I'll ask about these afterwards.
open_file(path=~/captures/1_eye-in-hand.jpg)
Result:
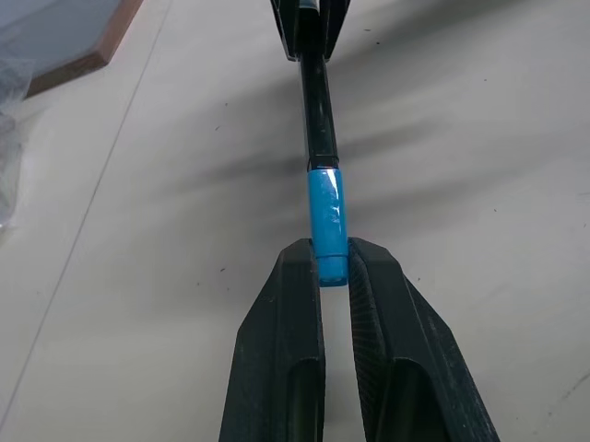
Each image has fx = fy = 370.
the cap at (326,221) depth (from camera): 10.1cm
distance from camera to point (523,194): 14.9cm
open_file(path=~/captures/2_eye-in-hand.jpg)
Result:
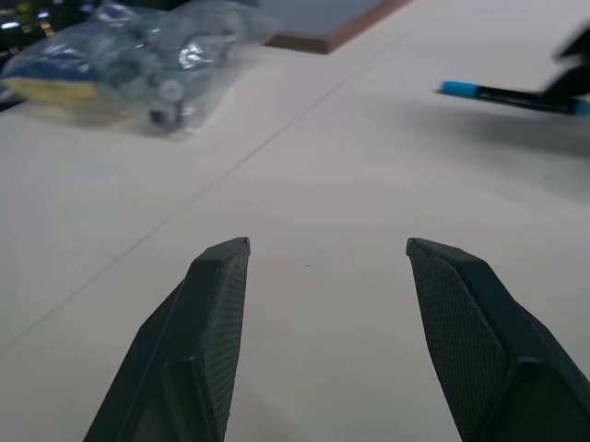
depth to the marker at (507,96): 32.8cm
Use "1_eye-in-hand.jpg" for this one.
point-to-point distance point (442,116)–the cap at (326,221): 12.4cm
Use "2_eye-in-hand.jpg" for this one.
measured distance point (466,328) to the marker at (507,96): 33.3cm
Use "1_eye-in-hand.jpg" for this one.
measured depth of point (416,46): 22.9cm
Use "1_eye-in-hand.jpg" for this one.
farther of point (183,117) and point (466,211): point (183,117)
